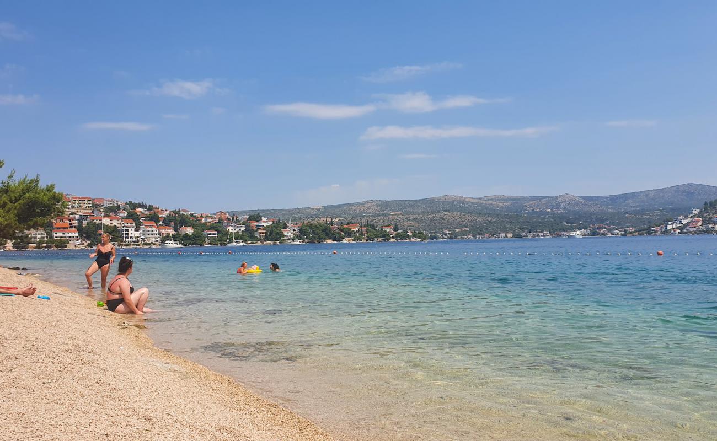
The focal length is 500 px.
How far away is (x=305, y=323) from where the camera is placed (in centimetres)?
1245

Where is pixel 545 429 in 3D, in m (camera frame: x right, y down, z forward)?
(1.98, 2.21, 5.28)

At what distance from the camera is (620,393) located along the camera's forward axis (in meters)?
6.48

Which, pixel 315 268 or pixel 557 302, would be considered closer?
pixel 557 302

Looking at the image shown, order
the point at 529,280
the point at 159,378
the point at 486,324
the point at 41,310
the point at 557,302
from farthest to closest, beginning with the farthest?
the point at 529,280, the point at 557,302, the point at 486,324, the point at 41,310, the point at 159,378

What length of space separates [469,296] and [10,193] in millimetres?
26028

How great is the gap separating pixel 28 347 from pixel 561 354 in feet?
26.3

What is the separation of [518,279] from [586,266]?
44.9 feet

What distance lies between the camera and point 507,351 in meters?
8.99

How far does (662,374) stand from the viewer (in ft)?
24.3

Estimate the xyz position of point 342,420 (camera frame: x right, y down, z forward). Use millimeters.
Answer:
(-181, 2231, 5562)

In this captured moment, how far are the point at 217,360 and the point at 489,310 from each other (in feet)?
28.2

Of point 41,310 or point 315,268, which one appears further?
point 315,268

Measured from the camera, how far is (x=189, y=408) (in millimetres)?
4801

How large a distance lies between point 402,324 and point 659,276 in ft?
70.7

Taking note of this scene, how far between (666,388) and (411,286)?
54.3 ft

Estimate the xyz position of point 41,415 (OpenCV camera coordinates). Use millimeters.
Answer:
(-2422, 1490, 3820)

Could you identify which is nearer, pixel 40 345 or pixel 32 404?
pixel 32 404

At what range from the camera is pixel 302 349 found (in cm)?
938

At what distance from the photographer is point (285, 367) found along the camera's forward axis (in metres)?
8.01

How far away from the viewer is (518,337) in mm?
10312

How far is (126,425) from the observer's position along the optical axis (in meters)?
3.92

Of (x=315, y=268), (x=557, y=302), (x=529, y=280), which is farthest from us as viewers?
(x=315, y=268)
